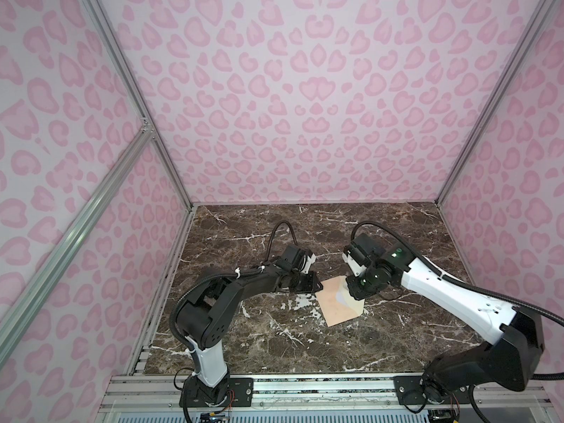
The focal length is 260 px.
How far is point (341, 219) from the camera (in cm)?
117.0
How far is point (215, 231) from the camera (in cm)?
113.2
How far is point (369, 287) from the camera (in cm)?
66.1
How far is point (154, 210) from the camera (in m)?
1.027
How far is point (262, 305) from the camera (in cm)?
92.0
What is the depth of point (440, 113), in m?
0.947
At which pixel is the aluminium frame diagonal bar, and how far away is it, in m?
(135, 147), 0.854 m
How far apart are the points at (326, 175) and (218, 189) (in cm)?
49.6
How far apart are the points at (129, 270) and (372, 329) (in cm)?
82.3
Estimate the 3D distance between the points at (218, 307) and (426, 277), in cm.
39.8
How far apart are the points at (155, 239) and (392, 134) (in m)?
1.001
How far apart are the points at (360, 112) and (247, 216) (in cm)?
62.9
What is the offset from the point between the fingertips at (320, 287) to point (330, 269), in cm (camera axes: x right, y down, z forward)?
4.4, -4.8, 9.4
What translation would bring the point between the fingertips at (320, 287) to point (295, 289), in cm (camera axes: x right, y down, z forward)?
-8.7, -1.9, -10.4
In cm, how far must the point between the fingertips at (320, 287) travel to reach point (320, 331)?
14.2
